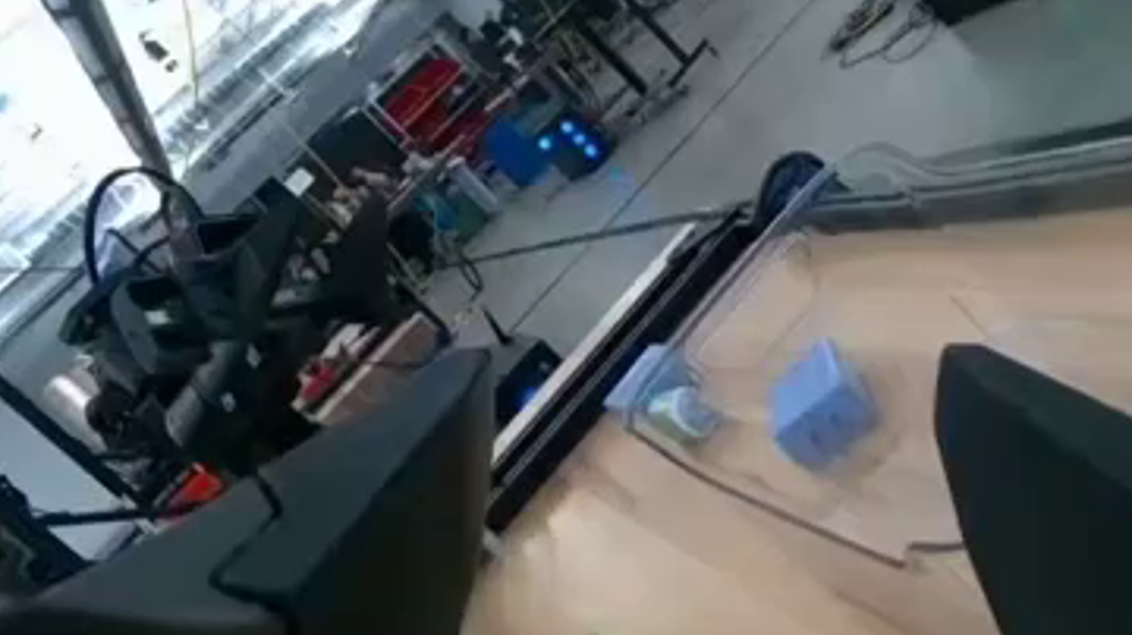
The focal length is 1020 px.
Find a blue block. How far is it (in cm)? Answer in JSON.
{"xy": [828, 416], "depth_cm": 50.1}
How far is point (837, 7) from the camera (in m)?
4.908
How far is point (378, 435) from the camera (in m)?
0.082
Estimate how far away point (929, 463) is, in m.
0.433
